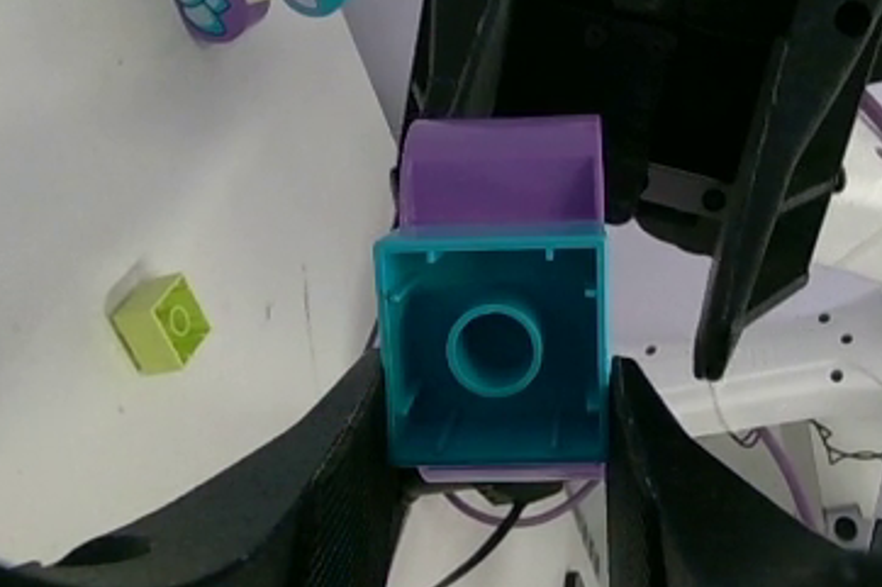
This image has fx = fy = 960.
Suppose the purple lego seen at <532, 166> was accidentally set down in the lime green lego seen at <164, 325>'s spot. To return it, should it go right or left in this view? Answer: right
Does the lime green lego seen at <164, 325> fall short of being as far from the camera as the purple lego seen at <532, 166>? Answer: no
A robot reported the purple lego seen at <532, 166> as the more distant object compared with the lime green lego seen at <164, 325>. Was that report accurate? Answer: no
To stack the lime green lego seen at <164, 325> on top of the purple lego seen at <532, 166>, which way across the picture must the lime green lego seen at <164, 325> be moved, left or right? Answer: right
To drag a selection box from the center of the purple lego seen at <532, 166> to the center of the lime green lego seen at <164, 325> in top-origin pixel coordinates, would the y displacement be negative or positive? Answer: positive
